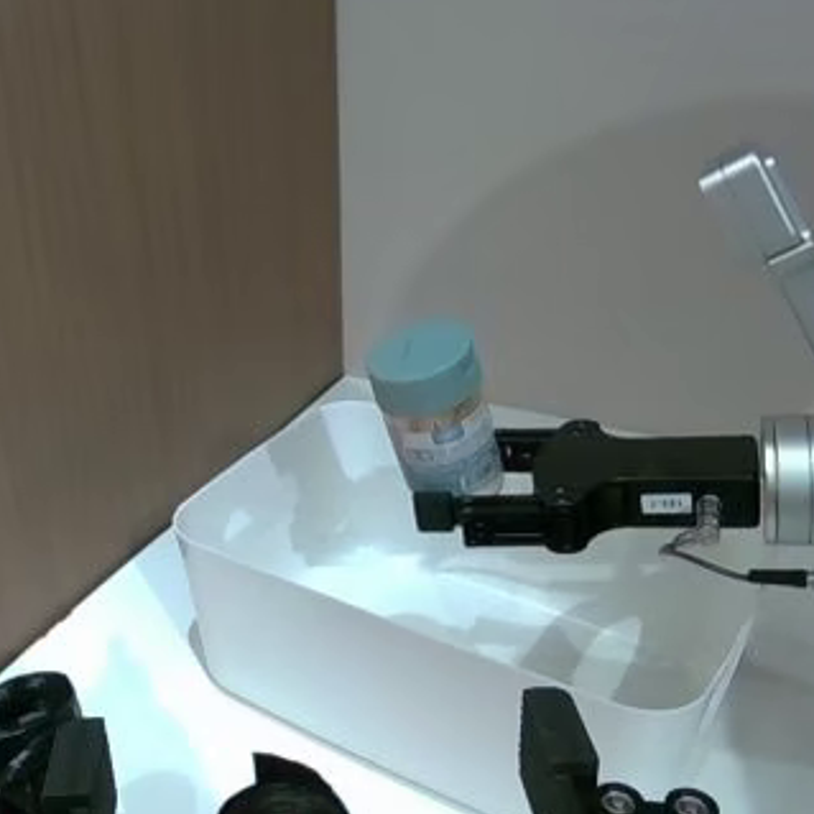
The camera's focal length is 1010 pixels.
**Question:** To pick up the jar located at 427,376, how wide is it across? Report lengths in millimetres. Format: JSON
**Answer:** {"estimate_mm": 44}

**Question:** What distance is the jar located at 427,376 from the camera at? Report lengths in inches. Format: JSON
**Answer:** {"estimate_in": 17.0}

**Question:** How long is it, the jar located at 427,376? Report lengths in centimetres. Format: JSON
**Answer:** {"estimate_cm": 7.7}

